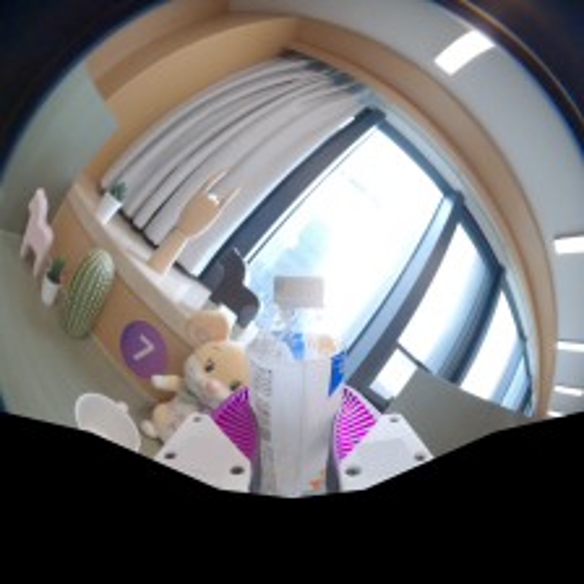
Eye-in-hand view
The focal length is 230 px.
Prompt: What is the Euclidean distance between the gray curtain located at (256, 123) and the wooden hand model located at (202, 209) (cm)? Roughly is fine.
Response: roughly 51 cm

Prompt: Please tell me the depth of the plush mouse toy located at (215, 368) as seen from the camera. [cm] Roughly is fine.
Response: roughly 30 cm

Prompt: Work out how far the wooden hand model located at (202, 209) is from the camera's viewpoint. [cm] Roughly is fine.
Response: roughly 47 cm

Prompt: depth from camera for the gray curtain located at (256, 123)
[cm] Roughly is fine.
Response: roughly 69 cm

